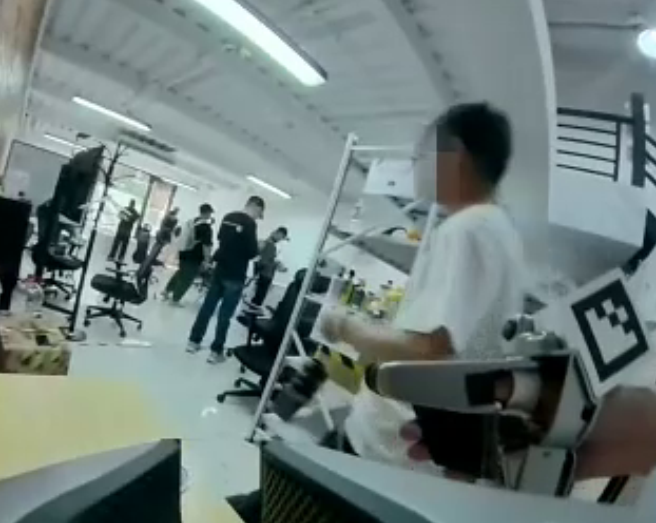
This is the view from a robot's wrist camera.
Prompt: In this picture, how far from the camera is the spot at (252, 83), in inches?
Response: 108.5 inches

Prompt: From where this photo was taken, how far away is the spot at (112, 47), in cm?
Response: 250.2 centimetres

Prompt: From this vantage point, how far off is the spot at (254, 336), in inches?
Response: 110.2 inches

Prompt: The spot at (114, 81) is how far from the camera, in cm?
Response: 286.3 centimetres

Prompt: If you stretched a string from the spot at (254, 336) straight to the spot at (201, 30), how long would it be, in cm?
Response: 274.7 centimetres

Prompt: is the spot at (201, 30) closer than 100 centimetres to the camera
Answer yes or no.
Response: no

